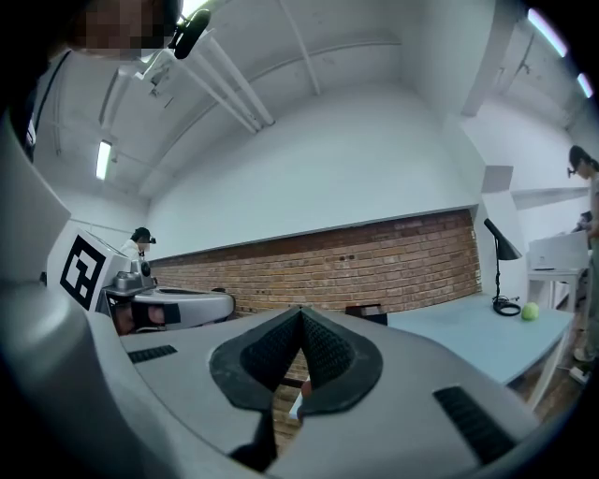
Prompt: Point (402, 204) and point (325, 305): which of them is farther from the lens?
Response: point (325, 305)

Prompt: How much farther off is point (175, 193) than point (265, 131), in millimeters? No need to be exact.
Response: 607 mm

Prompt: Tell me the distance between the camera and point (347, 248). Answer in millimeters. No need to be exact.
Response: 1025 mm

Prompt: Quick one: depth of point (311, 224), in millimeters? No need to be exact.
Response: 1008 mm

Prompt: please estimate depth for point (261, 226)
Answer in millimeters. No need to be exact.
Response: 1158 mm

